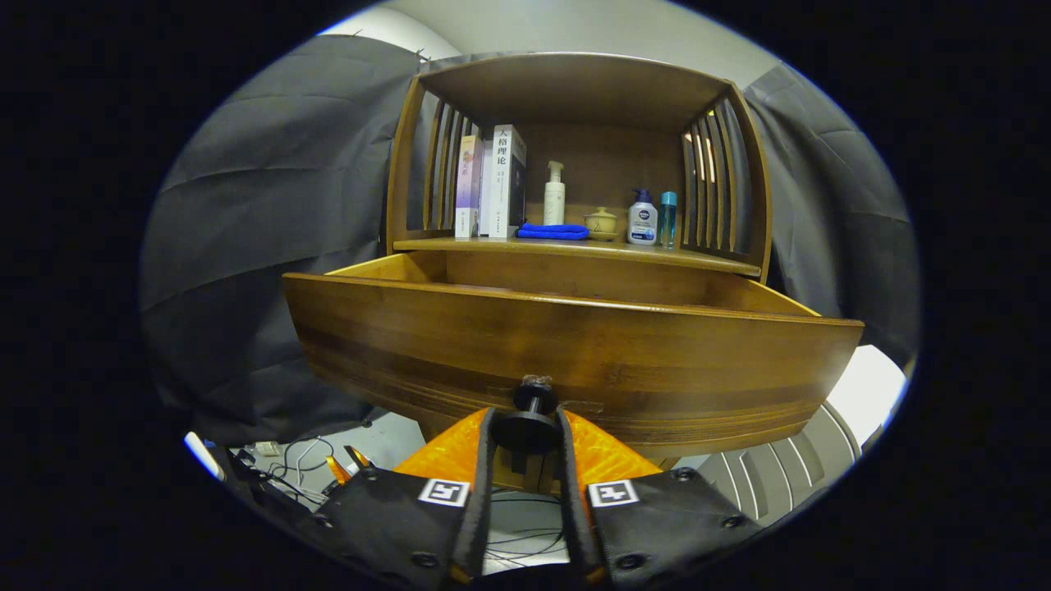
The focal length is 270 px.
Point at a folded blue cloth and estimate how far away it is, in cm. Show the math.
Position in the image: (553, 232)
Edges: (516, 231), (589, 233)
Size in the image = √((589 − 516)² + (233 − 231)²) = 73 px
True size ≈ 13.9 cm
Depth = focal length × true size ÷ size in the image = 270 × 13.9 ÷ 73 = 51.4 cm
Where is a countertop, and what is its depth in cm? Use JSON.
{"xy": [706, 258], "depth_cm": 30.2}
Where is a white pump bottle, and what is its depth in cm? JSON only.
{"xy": [555, 195], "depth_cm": 51.9}
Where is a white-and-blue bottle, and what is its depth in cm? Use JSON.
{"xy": [642, 220], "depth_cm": 50.9}
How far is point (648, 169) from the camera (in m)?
0.54
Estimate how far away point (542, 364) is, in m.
0.14
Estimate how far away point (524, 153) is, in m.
0.54
